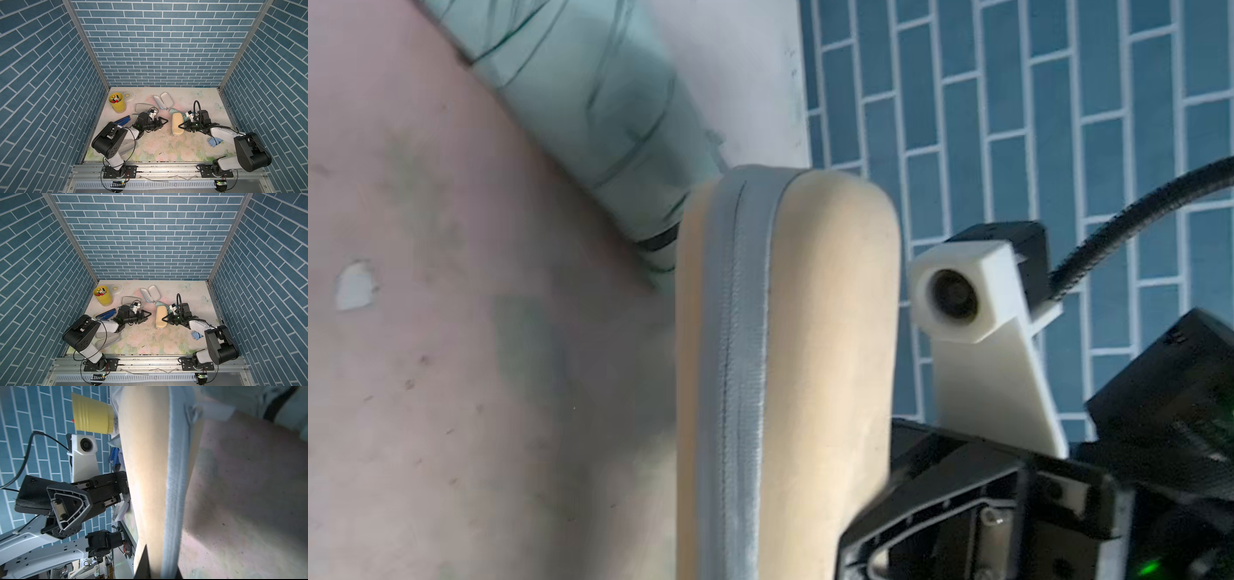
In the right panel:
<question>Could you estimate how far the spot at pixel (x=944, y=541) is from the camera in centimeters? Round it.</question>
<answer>About 21 cm</answer>
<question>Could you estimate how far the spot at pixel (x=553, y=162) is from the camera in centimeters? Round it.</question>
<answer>About 20 cm</answer>
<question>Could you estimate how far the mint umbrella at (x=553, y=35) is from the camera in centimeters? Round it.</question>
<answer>About 16 cm</answer>
